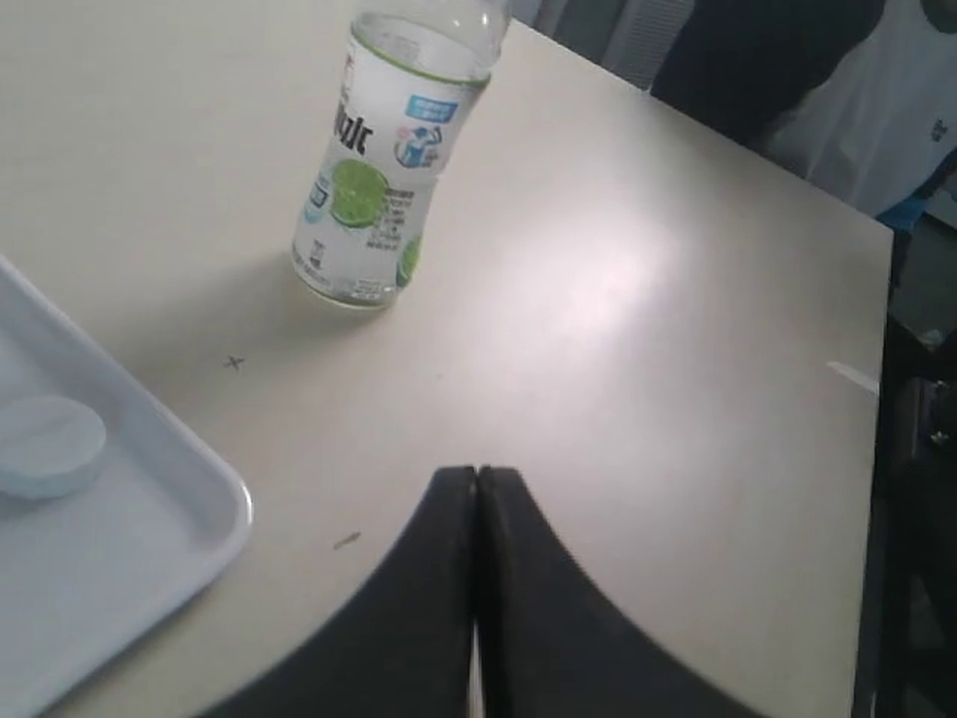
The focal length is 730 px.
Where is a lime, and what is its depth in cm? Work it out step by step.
Location: (361, 186)
Edge pixels: (358, 228), (361, 162)
Size in pixels = √((361 − 358)² + (228 − 162)²) = 66 px
Real size ≈ 3.3 cm
Depth = focal length × real size ÷ size in pixels = 730 × 3.3 ÷ 66 = 36.5 cm
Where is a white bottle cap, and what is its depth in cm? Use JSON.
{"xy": [51, 434], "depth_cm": 26.7}
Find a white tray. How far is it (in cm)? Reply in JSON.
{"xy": [97, 561], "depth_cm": 25.1}
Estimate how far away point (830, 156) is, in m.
0.935
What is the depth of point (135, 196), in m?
0.412
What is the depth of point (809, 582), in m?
0.370
